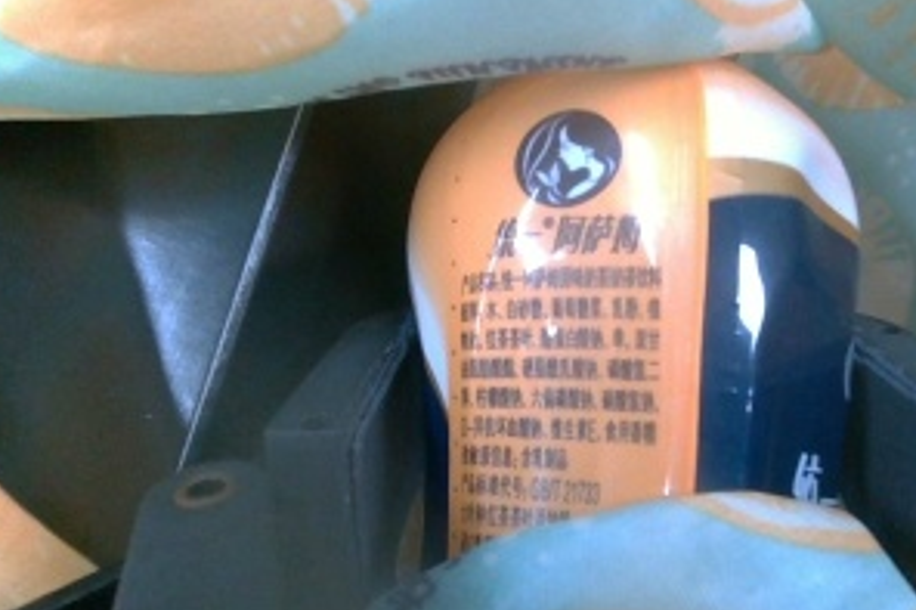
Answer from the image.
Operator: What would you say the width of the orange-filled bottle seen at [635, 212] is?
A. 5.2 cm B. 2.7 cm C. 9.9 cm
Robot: A
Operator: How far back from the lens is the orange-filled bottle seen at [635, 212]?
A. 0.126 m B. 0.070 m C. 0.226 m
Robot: B
